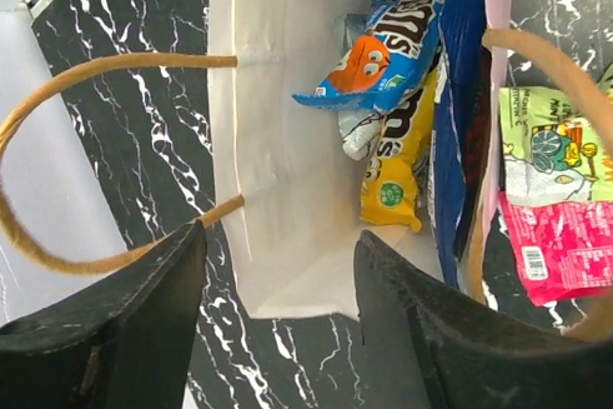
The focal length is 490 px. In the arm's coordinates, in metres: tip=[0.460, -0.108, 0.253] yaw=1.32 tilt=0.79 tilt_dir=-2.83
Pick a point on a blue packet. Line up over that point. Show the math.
Blue packet: pixel (385, 66)
Spot straight below the gripper: (394, 161)
Gap right in the picture ≈ -0.001 m
Gap up in the picture ≈ 0.048 m
Picture right, in the arm's axes = (cos(yaw), sin(yaw)) = (cos(1.32), sin(1.32)) = (0.248, 0.969)
Picture up, in the arm's axes = (-sin(yaw), cos(yaw)) = (-0.969, 0.248)
Move = gap right * picture right + gap up * picture up = -0.001 * (0.248, 0.969) + 0.048 * (-0.969, 0.248) = (-0.047, 0.011) m
Goal = tip + move = (0.460, -0.108) + (-0.047, 0.011) = (0.413, -0.097) m
Distance to move = sqrt((-0.047)^2 + 0.011^2) = 0.048 m
Lined up already (within 0.02 m)? 0.048 >= 0.02, so no
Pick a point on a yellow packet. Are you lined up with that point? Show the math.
Yellow packet: pixel (390, 191)
Spot straight below the gripper: (394, 161)
Gap right in the picture ≈ -0.001 m
Gap up in the picture ≈ -0.017 m
Picture right, in the arm's axes = (cos(yaw), sin(yaw)) = (cos(1.32), sin(1.32)) = (0.248, 0.969)
Picture up, in the arm's axes = (-sin(yaw), cos(yaw)) = (-0.969, 0.248)
Move = gap right * picture right + gap up * picture up = -0.001 * (0.248, 0.969) + (-0.017) * (-0.969, 0.248) = (0.016, -0.005) m
Goal = tip + move = (0.460, -0.108) + (0.016, -0.005) = (0.476, -0.113) m
Distance to move = sqrt(0.016^2 + (-0.005)^2) = 0.017 m
Lined up (within 0.02 m)? 0.017 < 0.02, so yes
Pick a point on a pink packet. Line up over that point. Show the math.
Pink packet: pixel (568, 243)
Spot straight below the gripper: (394, 161)
Gap right in the picture ≈ 0.089 m
Gap up in the picture ≈ -0.062 m
Picture right, in the arm's axes = (cos(yaw), sin(yaw)) = (cos(1.32), sin(1.32)) = (0.248, 0.969)
Picture up, in the arm's axes = (-sin(yaw), cos(yaw)) = (-0.969, 0.248)
Move = gap right * picture right + gap up * picture up = 0.089 * (0.248, 0.969) + (-0.062) * (-0.969, 0.248) = (0.082, 0.071) m
Goal = tip + move = (0.460, -0.108) + (0.082, 0.071) = (0.542, -0.037) m
Distance to move = sqrt(0.082^2 + 0.071^2) = 0.108 m
Lined up already (within 0.02 m)? 0.108 >= 0.02, so no
